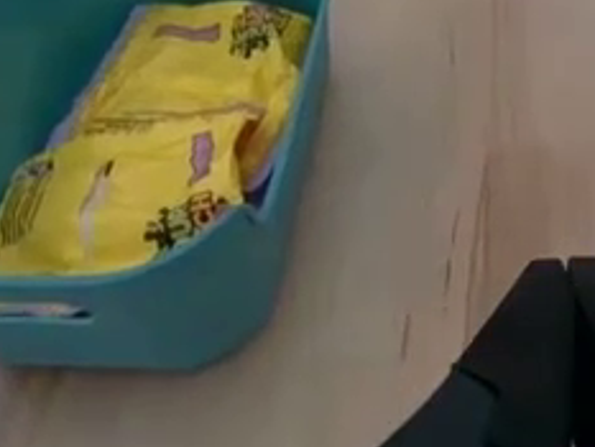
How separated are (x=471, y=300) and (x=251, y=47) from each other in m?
0.113

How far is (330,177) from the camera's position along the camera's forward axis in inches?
10.56

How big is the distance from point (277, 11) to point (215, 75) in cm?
3.1

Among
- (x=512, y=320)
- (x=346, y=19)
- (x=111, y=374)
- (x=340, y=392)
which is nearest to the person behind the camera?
(x=512, y=320)

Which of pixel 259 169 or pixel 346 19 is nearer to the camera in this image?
pixel 259 169

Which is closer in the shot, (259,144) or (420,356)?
(420,356)

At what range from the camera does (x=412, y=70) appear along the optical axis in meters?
0.292

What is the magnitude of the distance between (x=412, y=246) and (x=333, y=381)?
0.153ft

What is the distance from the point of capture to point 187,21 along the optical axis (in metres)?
0.298

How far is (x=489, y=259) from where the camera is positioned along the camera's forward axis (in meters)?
0.237

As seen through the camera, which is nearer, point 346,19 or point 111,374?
point 111,374

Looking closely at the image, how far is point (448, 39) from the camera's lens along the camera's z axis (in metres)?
0.298

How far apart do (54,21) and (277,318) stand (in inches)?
5.20

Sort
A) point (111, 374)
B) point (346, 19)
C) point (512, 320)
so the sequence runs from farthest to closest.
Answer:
point (346, 19)
point (111, 374)
point (512, 320)

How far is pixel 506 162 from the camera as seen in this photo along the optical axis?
10.12 inches

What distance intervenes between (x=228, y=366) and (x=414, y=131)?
96 millimetres

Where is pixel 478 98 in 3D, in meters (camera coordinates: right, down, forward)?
(0.062, -0.043, 0.276)

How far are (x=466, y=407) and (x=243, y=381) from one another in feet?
0.554

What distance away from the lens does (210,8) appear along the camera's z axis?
0.981ft

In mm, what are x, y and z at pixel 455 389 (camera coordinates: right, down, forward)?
(14, 14, 70)

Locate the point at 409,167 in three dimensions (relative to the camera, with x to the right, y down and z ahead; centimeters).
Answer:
(3.6, -1.8, 26.4)

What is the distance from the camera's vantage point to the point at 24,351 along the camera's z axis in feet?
0.749

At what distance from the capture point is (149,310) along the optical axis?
200mm
